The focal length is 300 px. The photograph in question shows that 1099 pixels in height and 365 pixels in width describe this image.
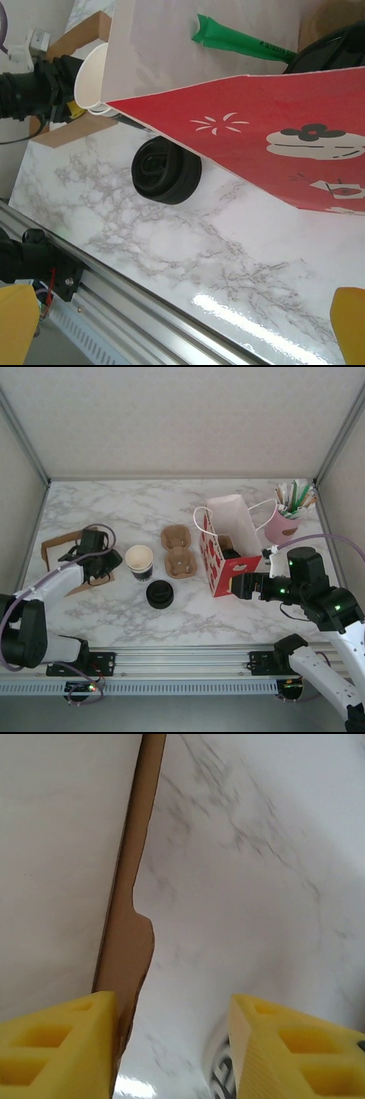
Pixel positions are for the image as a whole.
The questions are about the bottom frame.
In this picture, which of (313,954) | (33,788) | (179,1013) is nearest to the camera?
(33,788)

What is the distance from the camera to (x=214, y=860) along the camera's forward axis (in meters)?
0.15

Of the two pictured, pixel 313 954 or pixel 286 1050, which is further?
pixel 313 954

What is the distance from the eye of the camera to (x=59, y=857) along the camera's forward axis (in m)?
0.12

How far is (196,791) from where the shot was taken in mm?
141

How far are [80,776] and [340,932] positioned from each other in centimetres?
18.2

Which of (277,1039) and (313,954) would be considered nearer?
(277,1039)

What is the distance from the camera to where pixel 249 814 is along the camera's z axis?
0.512ft

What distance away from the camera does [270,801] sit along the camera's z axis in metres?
0.16

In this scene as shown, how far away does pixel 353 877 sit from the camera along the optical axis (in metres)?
0.20

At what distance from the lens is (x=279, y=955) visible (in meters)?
0.18

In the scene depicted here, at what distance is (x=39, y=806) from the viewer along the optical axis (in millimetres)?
114

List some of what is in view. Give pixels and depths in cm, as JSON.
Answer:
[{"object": "marble tabletop", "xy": [256, 870], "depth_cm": 16.4}]

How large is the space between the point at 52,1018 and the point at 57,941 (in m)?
0.06

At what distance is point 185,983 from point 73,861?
8.2cm

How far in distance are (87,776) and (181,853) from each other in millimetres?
52

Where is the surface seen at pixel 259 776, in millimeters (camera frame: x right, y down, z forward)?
(40, -73, 155)

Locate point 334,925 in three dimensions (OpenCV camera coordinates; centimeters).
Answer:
(10.0, 0.6, 19.8)
